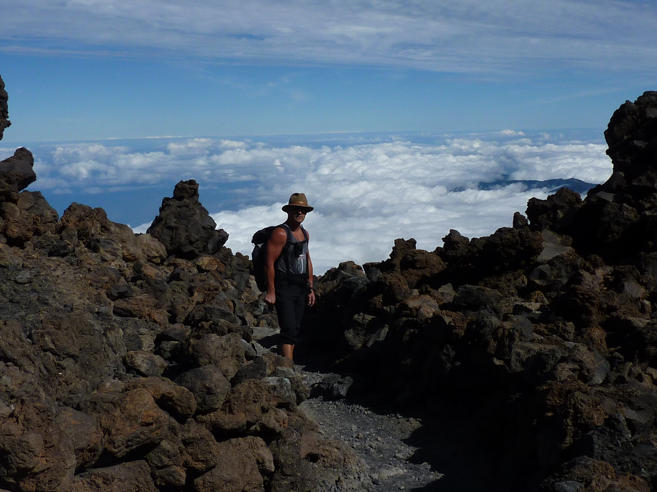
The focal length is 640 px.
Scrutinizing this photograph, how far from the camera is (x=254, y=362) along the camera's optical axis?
28.5ft

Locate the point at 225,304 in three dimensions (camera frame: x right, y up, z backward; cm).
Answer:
(-210, -119, -1295)

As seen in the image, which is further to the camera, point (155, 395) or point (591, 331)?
point (591, 331)

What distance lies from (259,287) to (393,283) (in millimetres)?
2732

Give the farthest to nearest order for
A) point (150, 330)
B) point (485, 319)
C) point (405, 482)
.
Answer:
point (150, 330)
point (485, 319)
point (405, 482)

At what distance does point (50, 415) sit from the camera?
5639 millimetres

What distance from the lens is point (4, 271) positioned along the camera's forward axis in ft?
35.3

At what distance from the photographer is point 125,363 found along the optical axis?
889cm

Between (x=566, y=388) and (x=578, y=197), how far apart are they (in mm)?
7882

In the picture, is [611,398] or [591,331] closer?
[611,398]

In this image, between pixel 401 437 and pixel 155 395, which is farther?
pixel 401 437

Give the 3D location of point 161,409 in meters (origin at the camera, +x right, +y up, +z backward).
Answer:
(-1.77, -1.74, -6.74)

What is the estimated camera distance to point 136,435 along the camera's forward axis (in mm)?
6165

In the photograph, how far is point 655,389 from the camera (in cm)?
703

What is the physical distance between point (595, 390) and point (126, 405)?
4.86m

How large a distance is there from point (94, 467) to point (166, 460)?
0.69m

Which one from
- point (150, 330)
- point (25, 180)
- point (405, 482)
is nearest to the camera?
point (405, 482)

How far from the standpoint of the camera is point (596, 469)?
18.7 ft

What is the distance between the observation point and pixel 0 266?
35.7 ft

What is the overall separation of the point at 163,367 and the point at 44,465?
12.5 ft

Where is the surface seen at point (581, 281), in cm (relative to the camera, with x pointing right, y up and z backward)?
(370, -52, -929)

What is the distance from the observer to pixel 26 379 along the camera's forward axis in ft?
23.7

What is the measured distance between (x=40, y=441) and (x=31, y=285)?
20.2 ft
